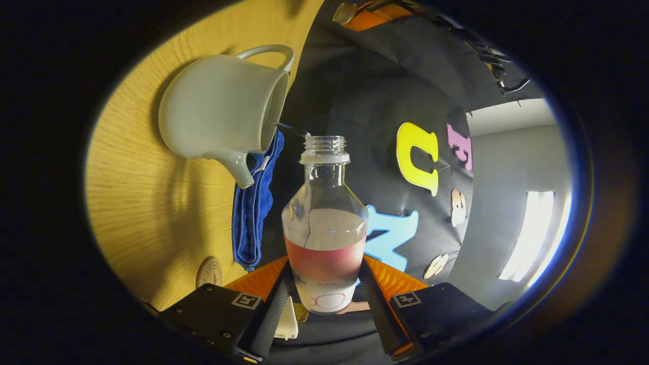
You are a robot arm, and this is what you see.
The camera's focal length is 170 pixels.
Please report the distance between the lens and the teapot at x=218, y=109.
5.4 cm.
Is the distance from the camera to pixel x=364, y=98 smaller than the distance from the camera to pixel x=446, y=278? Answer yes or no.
Yes.
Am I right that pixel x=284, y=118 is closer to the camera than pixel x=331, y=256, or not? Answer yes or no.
No.
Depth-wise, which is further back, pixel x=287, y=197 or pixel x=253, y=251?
Pixel x=287, y=197.
